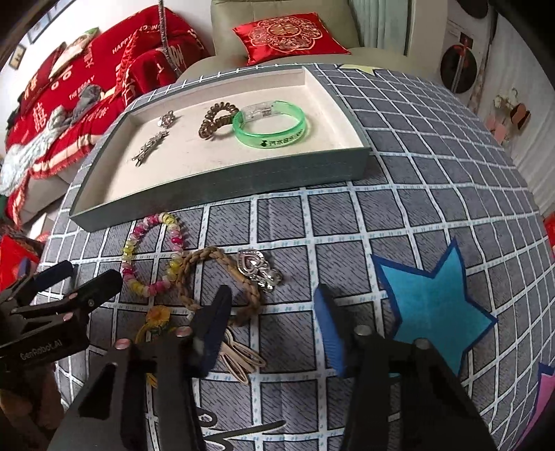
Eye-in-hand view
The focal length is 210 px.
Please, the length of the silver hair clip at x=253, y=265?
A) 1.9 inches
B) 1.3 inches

B

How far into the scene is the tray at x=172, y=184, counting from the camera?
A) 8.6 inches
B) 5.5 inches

B

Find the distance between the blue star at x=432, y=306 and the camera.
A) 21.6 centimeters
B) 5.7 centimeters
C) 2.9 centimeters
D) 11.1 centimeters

D

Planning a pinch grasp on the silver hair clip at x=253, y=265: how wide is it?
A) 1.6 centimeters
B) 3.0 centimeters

A

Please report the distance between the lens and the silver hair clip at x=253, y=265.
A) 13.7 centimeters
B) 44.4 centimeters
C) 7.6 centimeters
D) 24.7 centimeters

A

